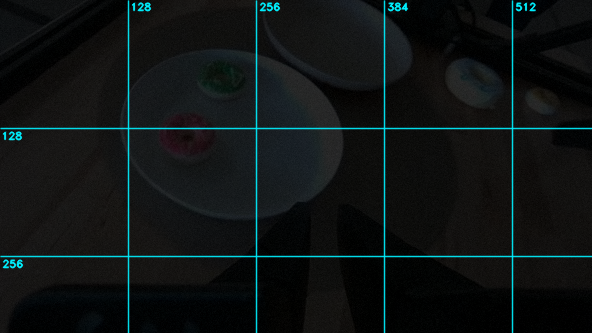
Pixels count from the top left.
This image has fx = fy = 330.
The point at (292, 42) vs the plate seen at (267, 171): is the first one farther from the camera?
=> Yes
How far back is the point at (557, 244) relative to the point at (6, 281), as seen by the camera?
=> 14.1 centimeters
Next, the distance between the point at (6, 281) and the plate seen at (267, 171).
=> 20.0 centimeters
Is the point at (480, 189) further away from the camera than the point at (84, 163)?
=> Yes
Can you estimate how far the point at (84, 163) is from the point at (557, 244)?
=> 47.8 centimeters
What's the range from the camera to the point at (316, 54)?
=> 43.2 centimeters
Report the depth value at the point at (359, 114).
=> 39.4 centimeters
